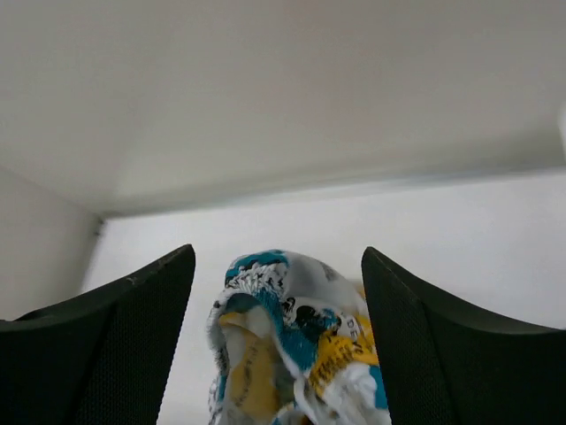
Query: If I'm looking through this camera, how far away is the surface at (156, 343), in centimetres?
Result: 10.8
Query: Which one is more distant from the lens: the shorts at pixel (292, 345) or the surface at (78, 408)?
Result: shorts at pixel (292, 345)
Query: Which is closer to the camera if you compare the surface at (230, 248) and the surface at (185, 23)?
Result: surface at (185, 23)
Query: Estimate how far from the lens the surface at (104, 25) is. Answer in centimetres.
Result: 35.7
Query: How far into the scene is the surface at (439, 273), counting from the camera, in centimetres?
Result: 45.1
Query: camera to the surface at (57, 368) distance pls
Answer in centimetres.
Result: 6.3
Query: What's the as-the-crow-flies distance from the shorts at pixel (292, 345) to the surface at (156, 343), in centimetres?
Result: 20.7
